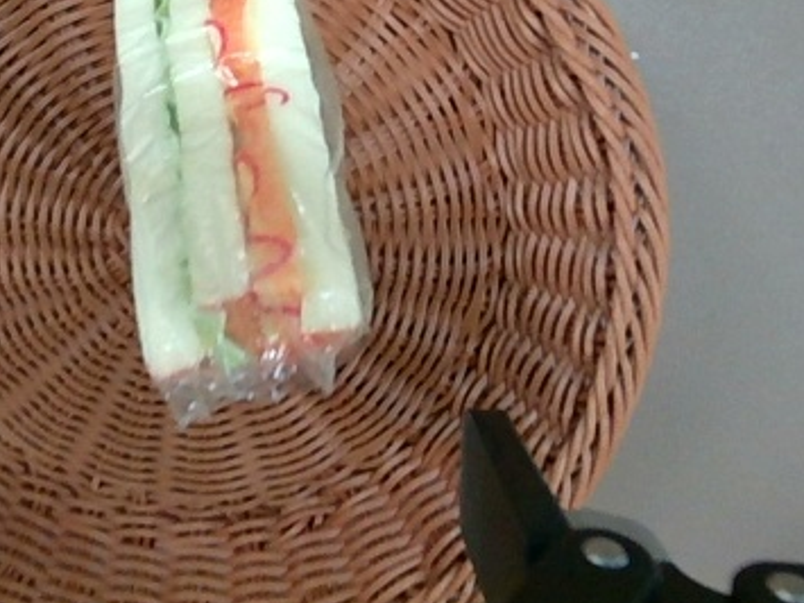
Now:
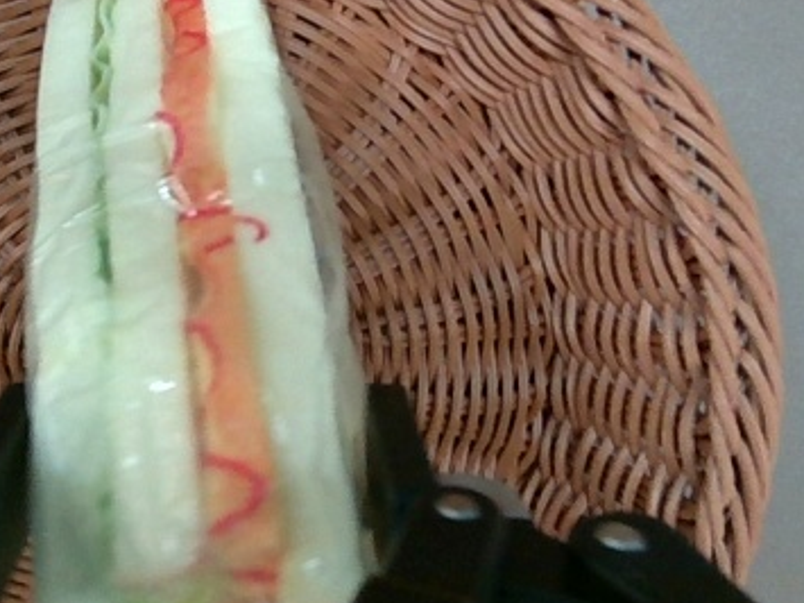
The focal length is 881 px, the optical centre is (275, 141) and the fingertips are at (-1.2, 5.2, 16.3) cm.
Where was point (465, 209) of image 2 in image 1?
[436, 113]
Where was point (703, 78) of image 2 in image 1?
[611, 5]
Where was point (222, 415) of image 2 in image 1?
[261, 209]
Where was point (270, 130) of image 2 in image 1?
[289, 31]
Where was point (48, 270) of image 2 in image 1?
[134, 125]
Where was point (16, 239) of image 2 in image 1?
[85, 136]
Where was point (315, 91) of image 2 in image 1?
[319, 20]
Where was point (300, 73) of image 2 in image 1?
[308, 5]
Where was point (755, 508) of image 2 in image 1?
[650, 331]
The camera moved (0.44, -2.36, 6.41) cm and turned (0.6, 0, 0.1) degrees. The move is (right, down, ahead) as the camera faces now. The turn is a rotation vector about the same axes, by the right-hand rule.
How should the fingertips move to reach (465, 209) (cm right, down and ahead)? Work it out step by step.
Same point in image 1: (436, 113)
Lens distortion: small
Without the rotation = (436, 113) rotated by (-0.6, 0, -0.1) degrees = (436, 122)
Disparity in y = 122 - 209 = -87 px
Pixels from centre = 122 - 141 = -19 px
Depth = (focal length * move down - pixels from centre * move ahead) / disparity = (881 * (-2.36) - (-19) * 6.41) / (-87) = (-2079.16 - (-121.79)) / (-87) = -1957.37 / (-87) = 22.5 cm
Right of the camera = (x - centre x) * depth / focal length = (465 - 275) * 22.5 / 881 = 4.9 cm
Down from the camera = (y - centre y) * depth / focal length = (209 - 141) * 22.5 / 881 = 1.7 cm
From the fingertips = (right, down, depth) - fingertips = (4.9, 1.7, 22.5) - (-1.2, 5.2, 16.3) = (6.1, -3.5, 6.2) cm
Is that point where the fingertips would close? no
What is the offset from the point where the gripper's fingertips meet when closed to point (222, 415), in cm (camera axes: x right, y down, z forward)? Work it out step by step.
Same point in image 1: (261, 209)
Lens distortion: small
Without the rotation = (261, 209) rotated by (-0.6, 0, -0.1) degrees = (261, 218)
Disparity in y = 218 - 415 = -197 px
Pixels from centre = 218 - 141 = 77 px
Depth = (focal length * move down - pixels from centre * move ahead) / disparity = (881 * (-2.36) - 77 * 6.41) / (-197) = (-2079.16 - 493.57) / (-197) = -2572.73 / (-197) = 13.1 cm
Right of the camera = (x - centre x) * depth / focal length = (222 - 275) * 13.1 / 881 = -0.8 cm
Down from the camera = (y - centre y) * depth / focal length = (415 - 141) * 13.1 / 881 = 4.1 cm
From the fingertips = (right, down, depth) - fingertips = (-0.8, 4.1, 13.1) - (-1.2, 5.2, 16.3) = (0.4, -1.1, -3.2) cm
Is that point where the fingertips would close? maybe
